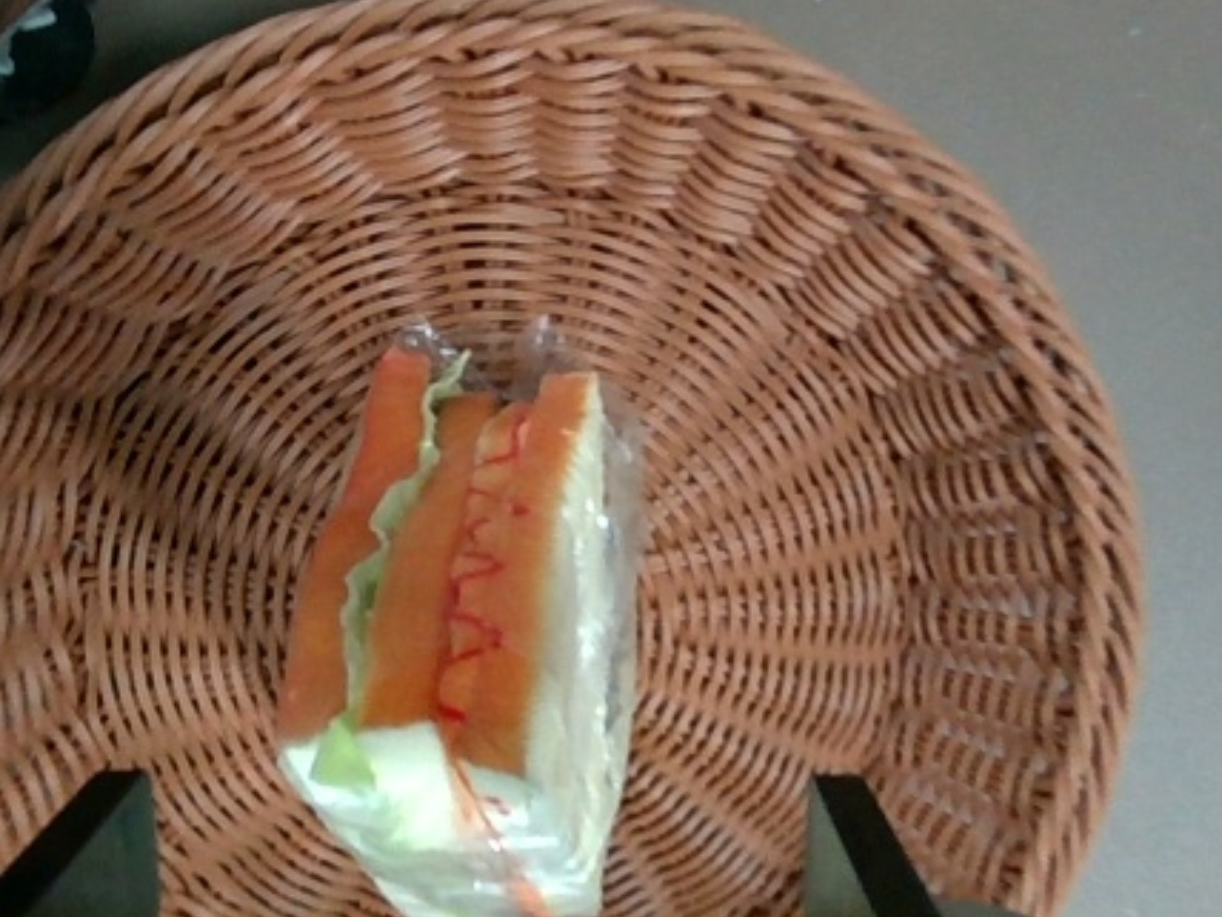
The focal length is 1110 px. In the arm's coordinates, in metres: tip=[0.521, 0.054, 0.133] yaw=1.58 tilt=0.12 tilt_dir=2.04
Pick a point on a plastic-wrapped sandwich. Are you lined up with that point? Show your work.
Plastic-wrapped sandwich: pixel (461, 661)
Going straight down, the gripper lands at: (490, 791)
Offset right in the image ≈ -0.004 m
Offset up in the image ≈ 0.015 m
Image right, in the arm's axes = (cos(yaw), sin(yaw)) = (cos(1.58), sin(1.58)) = (-0.009, 1.000)
Image up, in the arm's axes = (-sin(yaw), cos(yaw)) = (-1.000, -0.009)
Move = offset right * image right + offset up * image up = -0.004 * (-0.009, 1.000) + 0.015 * (-1.000, -0.009) = (-0.015, -0.004) m
Goal = tip + move = (0.521, 0.054) + (-0.015, -0.004) = (0.506, 0.050) m
Length of the move = sqrt((-0.015)^2 + (-0.004)^2) = 0.016 m
Lined up (within 0.02 m)? 0.016 < 0.02, so yes
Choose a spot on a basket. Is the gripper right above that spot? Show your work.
Basket: pixel (98, 441)
Going straight down, the gripper lands at: (490, 791)
Offset right in the image ≈ -0.091 m
Offset up in the image ≈ 0.040 m
Image right, in the arm's axes = (cos(yaw), sin(yaw)) = (cos(1.58), sin(1.58)) = (-0.009, 1.000)
Image up, in the arm's axes = (-sin(yaw), cos(yaw)) = (-1.000, -0.009)
Move = offset right * image right + offset up * image up = -0.091 * (-0.009, 1.000) + 0.040 * (-1.000, -0.009) = (-0.039, -0.091) m
Goal = tip + move = (0.521, 0.054) + (-0.039, -0.091) = (0.482, -0.037) m
Length of the move = sqrt((-0.039)^2 + (-0.091)^2) = 0.099 m
Lined up (within 0.02 m)? 0.099 >= 0.02, so no
